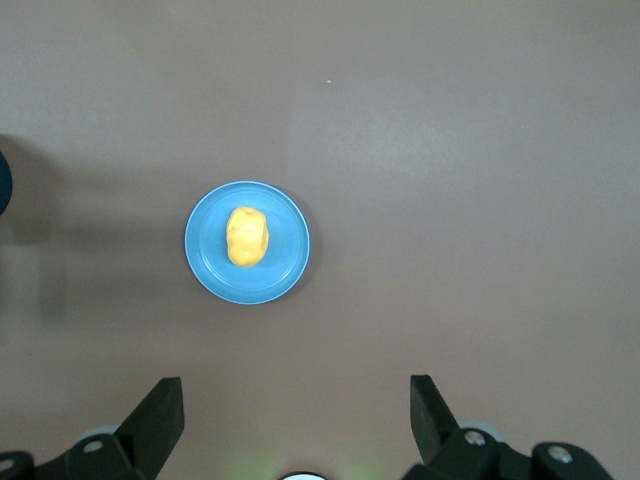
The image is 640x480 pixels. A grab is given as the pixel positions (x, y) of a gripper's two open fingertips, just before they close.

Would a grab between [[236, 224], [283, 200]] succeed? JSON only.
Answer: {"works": false, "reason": "finger_hits_object"}

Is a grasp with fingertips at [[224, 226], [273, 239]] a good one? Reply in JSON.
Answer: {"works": true}

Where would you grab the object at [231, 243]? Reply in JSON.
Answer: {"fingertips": [[224, 236], [275, 234]]}

